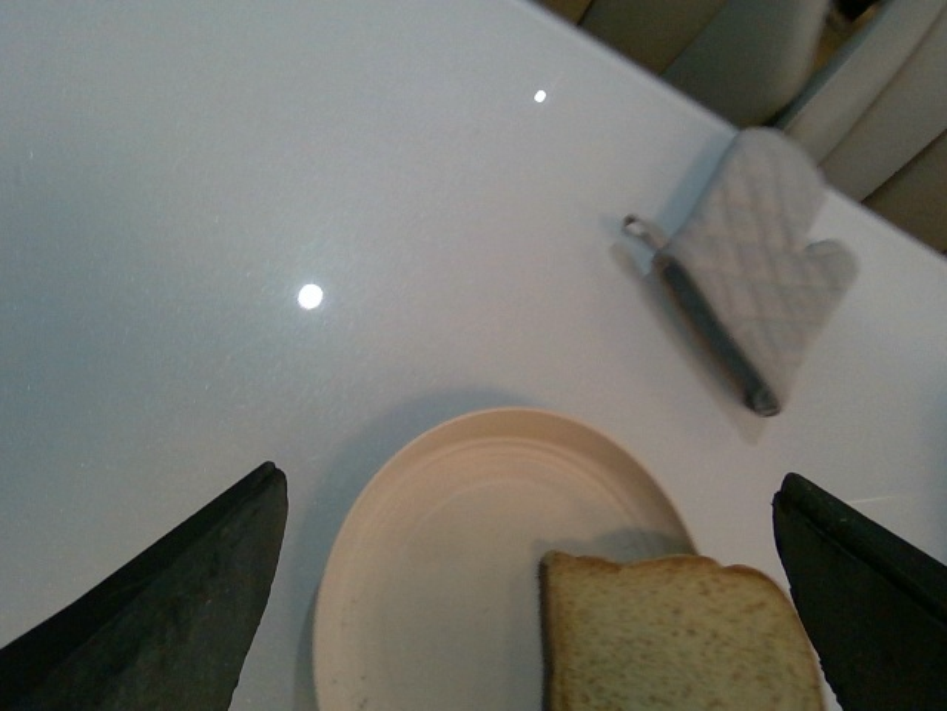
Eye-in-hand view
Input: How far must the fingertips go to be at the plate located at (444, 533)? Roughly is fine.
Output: 21 cm.
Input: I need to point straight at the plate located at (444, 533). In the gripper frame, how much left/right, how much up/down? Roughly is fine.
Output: 2 cm left, 16 cm down.
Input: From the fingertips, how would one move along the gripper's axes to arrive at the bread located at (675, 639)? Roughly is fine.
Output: 9 cm right, 19 cm down, 10 cm forward.
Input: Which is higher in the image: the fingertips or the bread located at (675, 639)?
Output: The fingertips.
